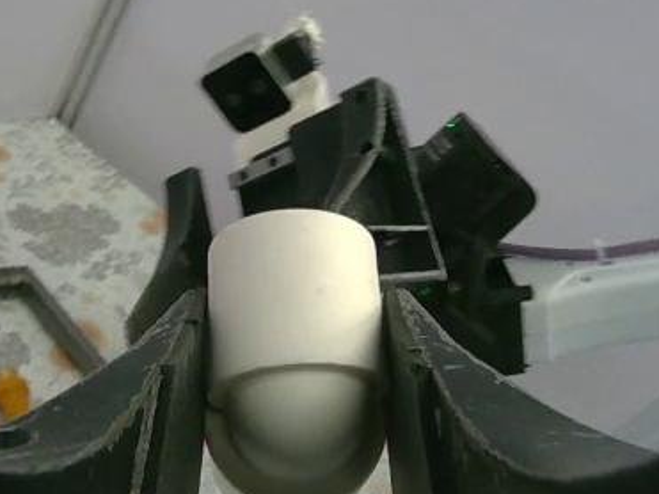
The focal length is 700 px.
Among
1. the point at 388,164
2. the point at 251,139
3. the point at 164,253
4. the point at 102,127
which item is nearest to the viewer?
the point at 388,164

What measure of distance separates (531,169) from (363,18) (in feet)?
0.870

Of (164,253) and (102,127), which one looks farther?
(102,127)

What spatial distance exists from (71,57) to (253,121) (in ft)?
2.174

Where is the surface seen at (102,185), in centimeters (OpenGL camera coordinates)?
(-29.1, 7.9, -88.1)

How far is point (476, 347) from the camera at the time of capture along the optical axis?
408mm

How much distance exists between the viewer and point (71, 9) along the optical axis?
34.51 inches

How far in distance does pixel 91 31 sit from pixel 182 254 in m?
0.718

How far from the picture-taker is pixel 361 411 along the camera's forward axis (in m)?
0.125

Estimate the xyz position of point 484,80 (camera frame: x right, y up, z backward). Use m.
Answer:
(0.174, 0.188, -0.785)

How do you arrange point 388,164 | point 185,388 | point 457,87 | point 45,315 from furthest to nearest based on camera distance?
point 457,87 > point 45,315 > point 388,164 > point 185,388

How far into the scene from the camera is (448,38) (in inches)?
31.07

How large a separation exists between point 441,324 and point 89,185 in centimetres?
60.1

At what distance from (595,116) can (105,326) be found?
555 mm

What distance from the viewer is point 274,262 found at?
5.07 inches

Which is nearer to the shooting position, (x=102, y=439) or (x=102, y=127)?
(x=102, y=439)

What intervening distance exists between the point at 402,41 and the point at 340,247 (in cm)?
72.2

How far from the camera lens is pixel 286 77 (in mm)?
374

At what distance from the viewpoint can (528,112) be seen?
0.775 metres

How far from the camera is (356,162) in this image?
0.300 m

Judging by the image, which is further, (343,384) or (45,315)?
(45,315)

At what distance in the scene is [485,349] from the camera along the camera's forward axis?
1.344 feet

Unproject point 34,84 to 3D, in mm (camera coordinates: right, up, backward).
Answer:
(-395, 218, -910)
